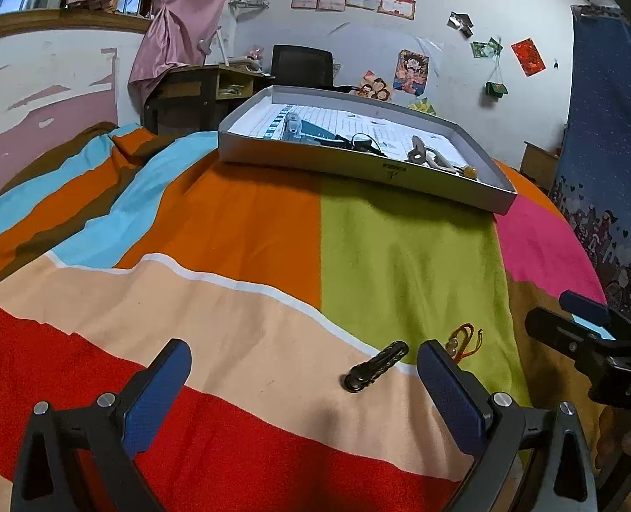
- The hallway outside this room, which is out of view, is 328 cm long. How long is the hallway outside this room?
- 328 cm
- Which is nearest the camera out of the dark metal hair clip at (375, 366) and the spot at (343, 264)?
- The dark metal hair clip at (375, 366) is closer to the camera.
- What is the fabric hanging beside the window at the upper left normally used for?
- Covering the window
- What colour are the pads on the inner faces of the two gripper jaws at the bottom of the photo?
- The pads are dark blue.
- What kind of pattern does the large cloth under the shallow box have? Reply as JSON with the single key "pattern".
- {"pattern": "multicoloured blocks and stripes"}
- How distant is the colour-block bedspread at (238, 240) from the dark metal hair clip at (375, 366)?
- My estimate is 137 millimeters.
